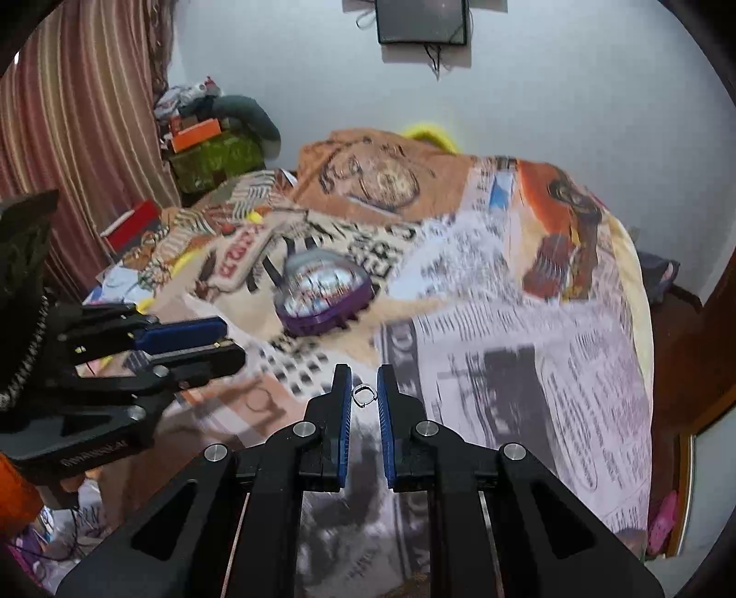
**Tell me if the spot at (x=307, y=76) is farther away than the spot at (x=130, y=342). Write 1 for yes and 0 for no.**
1

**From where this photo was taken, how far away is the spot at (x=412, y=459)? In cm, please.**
7.0 cm

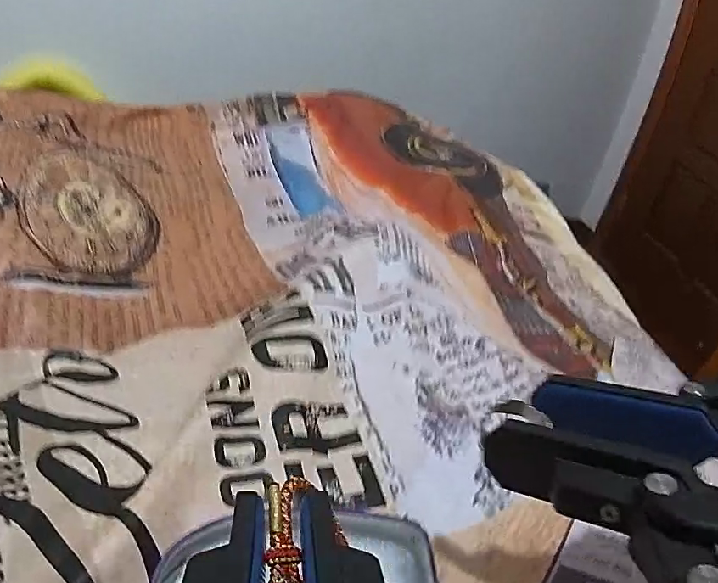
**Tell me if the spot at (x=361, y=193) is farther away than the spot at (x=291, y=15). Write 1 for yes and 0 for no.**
0

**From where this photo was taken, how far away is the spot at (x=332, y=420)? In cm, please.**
24.3 cm

